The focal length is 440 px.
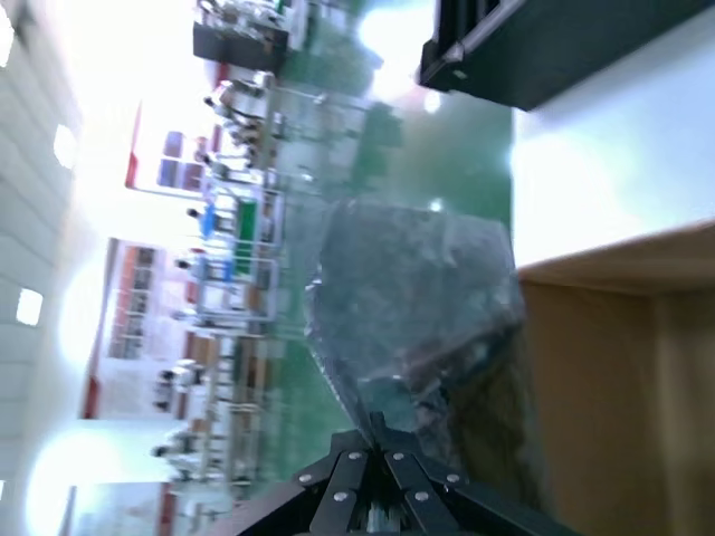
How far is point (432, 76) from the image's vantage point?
49.3 cm

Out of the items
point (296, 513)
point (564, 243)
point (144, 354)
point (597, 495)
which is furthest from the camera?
point (144, 354)

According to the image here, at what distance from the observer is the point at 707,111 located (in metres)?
0.359

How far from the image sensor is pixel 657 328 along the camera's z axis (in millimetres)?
375

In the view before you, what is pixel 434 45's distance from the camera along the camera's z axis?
50.4 cm

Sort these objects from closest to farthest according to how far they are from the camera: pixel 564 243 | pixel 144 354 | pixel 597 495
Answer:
pixel 597 495 < pixel 564 243 < pixel 144 354

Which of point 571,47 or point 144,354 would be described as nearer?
point 571,47

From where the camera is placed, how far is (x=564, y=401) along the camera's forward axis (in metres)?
0.331

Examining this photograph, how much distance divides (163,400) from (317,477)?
5.744 metres

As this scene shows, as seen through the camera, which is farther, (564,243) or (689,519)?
(564,243)

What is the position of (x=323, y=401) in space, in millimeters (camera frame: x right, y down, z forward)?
(-234, 1022, 3301)

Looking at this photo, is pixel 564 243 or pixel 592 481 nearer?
pixel 592 481

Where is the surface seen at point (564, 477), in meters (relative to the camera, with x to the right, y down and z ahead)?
(0.156, 0.157, 0.321)

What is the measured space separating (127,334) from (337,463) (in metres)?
5.735

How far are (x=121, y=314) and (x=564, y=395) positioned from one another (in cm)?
563.5

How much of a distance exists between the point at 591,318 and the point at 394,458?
11.97 inches

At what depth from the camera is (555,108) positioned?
52.1 cm

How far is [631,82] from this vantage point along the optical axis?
428 millimetres

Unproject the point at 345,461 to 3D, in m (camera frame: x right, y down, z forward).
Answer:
(-0.002, 0.048, 0.108)

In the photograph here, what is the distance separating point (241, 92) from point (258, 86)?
17.7 cm

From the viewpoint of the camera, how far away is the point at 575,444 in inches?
12.94

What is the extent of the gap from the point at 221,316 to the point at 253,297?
0.415 m

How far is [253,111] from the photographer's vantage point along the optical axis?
4373 millimetres
